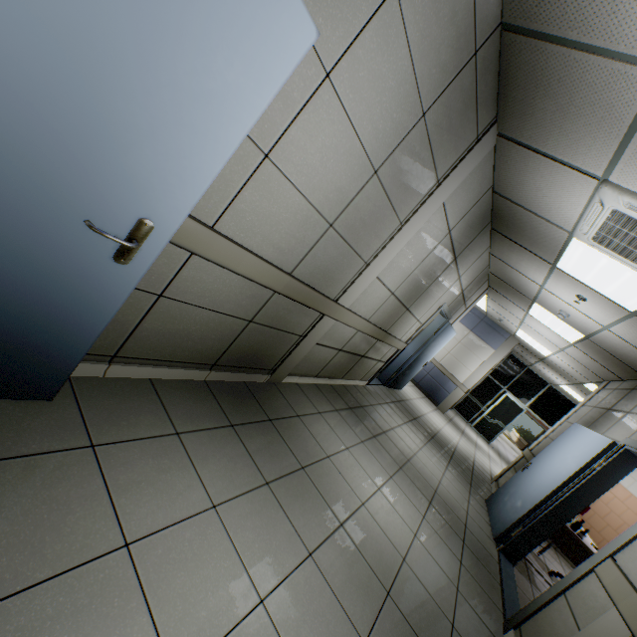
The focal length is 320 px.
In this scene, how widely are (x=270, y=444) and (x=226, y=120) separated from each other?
224cm

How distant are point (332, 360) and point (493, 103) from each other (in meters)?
3.16

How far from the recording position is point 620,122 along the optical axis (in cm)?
204

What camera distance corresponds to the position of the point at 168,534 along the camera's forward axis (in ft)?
4.88

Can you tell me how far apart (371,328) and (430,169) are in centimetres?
213

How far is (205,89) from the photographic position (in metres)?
1.12

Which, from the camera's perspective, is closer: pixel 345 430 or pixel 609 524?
pixel 345 430

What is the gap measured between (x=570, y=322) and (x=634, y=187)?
12.7 feet

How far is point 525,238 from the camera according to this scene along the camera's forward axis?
13.8 ft

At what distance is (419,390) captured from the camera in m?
10.9

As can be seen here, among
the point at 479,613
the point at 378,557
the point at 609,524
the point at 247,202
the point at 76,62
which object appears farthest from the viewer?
the point at 609,524

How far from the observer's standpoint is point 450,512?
163 inches

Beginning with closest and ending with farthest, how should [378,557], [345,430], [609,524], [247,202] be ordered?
[247,202] < [378,557] < [345,430] < [609,524]

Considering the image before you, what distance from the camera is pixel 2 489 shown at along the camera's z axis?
1.20 m

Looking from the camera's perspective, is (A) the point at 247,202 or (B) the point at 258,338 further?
(B) the point at 258,338

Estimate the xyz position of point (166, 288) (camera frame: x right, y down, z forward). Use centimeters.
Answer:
(-87, -17, 183)

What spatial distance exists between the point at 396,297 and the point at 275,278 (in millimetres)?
2348

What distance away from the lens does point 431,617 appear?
2.30 metres

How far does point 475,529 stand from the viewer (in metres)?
4.30

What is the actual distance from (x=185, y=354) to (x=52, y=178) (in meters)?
1.48

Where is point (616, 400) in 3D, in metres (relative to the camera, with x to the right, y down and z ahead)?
(5.08, 1.40, 5.43)

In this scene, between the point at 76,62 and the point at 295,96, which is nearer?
the point at 76,62

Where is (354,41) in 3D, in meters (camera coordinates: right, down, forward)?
(0.18, -1.36, 1.56)
